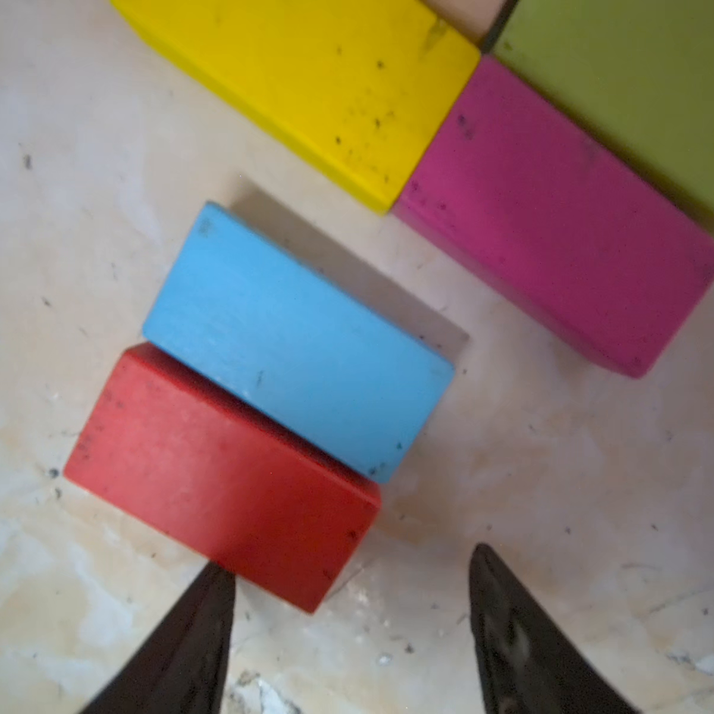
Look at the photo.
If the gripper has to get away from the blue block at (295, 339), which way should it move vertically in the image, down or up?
down
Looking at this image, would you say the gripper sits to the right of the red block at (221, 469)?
yes
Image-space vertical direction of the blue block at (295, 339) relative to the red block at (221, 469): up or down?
up
